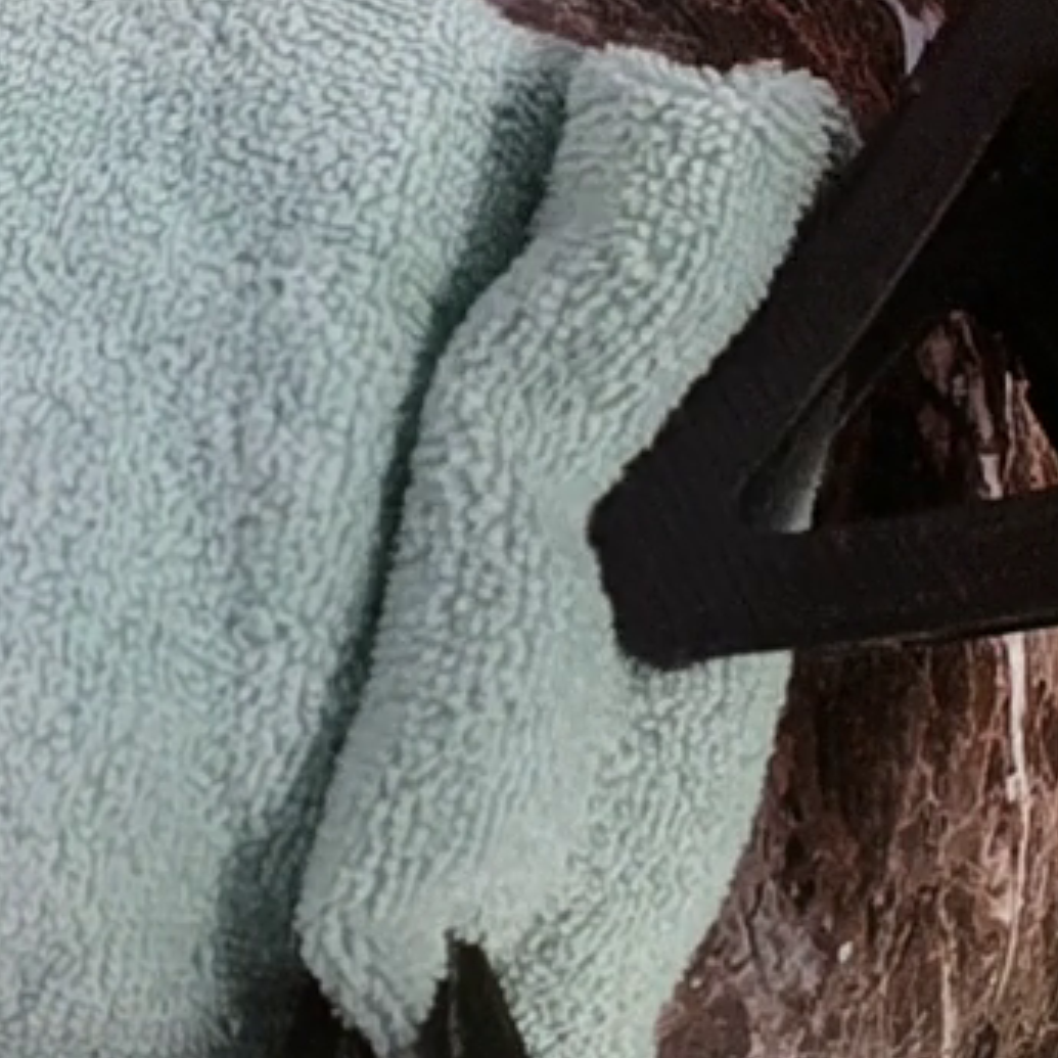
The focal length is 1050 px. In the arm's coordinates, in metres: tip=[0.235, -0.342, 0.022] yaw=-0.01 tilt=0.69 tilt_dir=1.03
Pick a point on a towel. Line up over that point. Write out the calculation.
Towel: at (53, 341)
Where the gripper would land: (403, 993)
Gap right in the image: about -0.033 m
Gap up in the image: about 0.061 m
Image right, in the arm's axes = (cos(yaw), sin(yaw)) = (cos(-0.01), sin(-0.01)) = (1.000, -0.010)
Image up, in the arm's axes = (-sin(yaw), cos(yaw)) = (0.010, 1.000)
Move = gap right * image right + gap up * image up = -0.033 * (1.000, -0.010) + 0.061 * (0.010, 1.000) = (-0.032, 0.061) m
Target = tip + move = (0.235, -0.342) + (-0.032, 0.061) = (0.203, -0.281) m
Length of the move = sqrt((-0.032)^2 + 0.061^2) = 0.069 m
Lined up before moving (within 0.02 m)? 0.069 >= 0.02, so no
